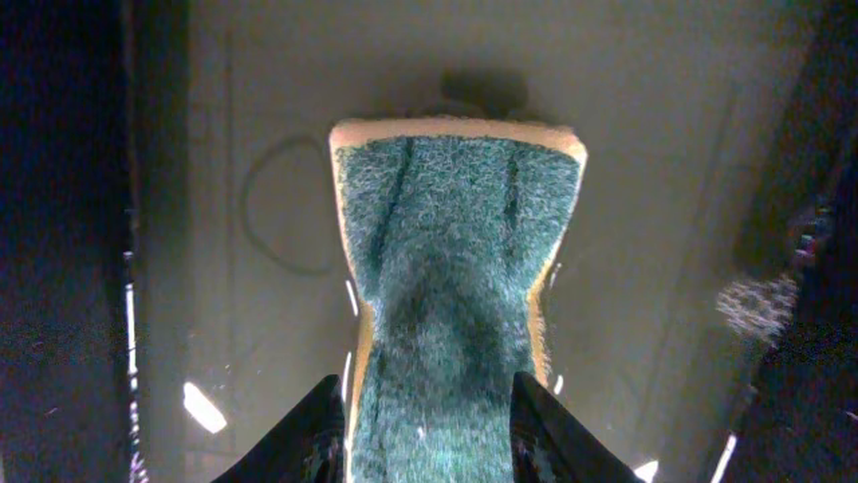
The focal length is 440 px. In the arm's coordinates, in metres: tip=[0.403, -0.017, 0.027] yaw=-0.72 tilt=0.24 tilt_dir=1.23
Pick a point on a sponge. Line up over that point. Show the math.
Sponge: at (457, 187)
Going straight down, the gripper lands at: (426, 387)
Offset right in the picture: about 0.006 m
Offset up in the picture: about 0.045 m
Picture right, in the arm's axes = (cos(yaw), sin(yaw)) = (cos(-0.72), sin(-0.72)) = (0.752, -0.659)
Picture up, in the arm's axes = (-sin(yaw), cos(yaw)) = (0.659, 0.752)
Move = offset right * picture right + offset up * picture up = 0.006 * (0.752, -0.659) + 0.045 * (0.659, 0.752) = (0.034, 0.030) m
New position = tip + move = (0.403, -0.017) + (0.034, 0.030) = (0.437, 0.013) m
Length of the move = sqrt(0.034^2 + 0.030^2) = 0.045 m
Lined up to begin with (within 0.02 m)? 0.045 >= 0.02, so no
